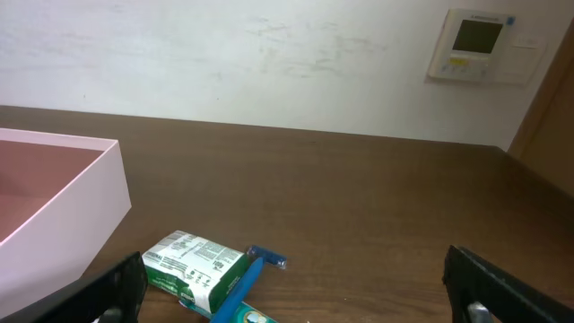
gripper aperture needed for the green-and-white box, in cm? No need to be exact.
Something like 5cm.
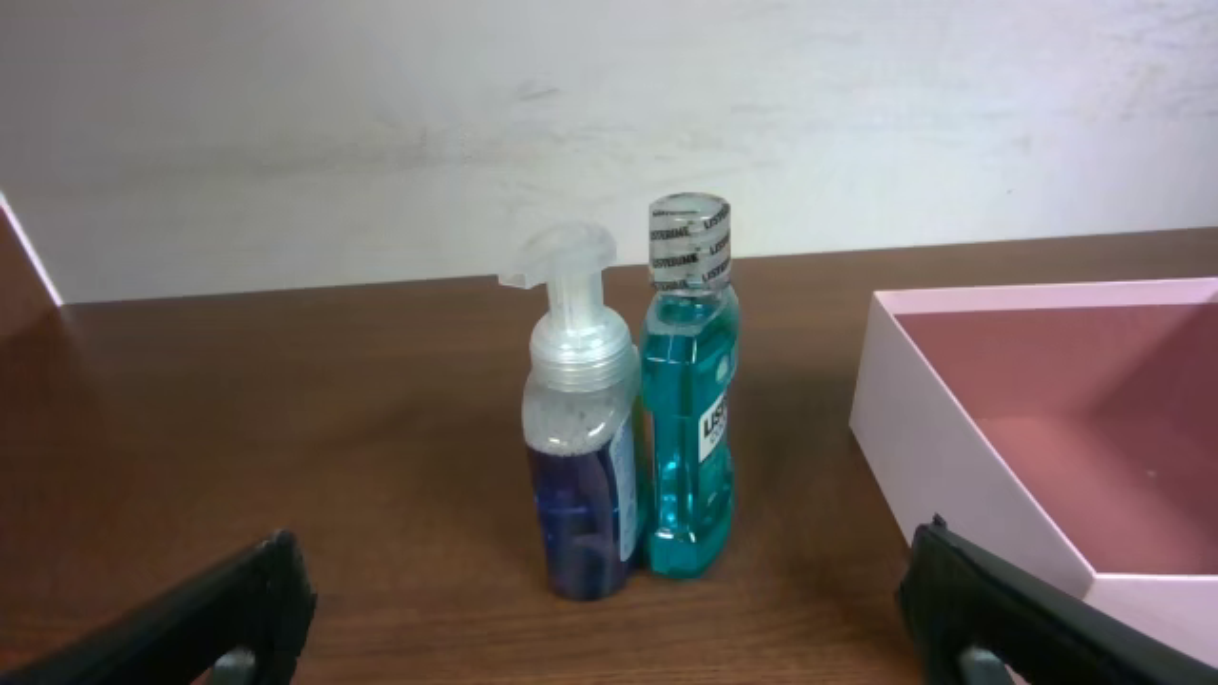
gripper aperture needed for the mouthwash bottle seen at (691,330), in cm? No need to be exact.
Something like 4cm.
